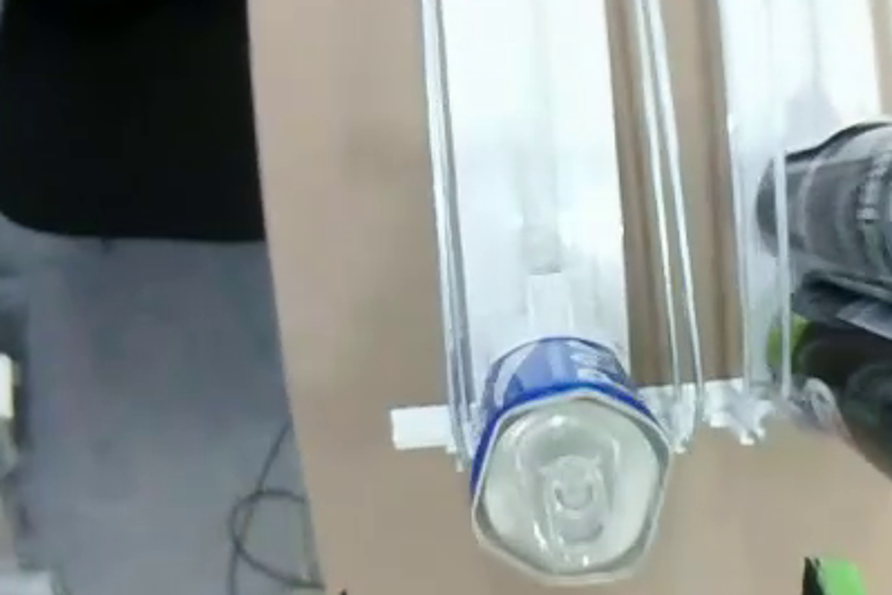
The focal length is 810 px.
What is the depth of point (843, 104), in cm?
31.7
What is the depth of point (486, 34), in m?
0.31
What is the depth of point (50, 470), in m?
1.26
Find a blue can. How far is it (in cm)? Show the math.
Location: (575, 452)
Endpoints: (479, 445), (665, 475)
Apparent size = sqrt((665 - 479)**2 + (475 - 445)**2) = 188 px
Physical size ~ 4.7 cm
Depth = focal length * physical size / apparent size = 810 * 4.7 / 188 = 20.2 cm
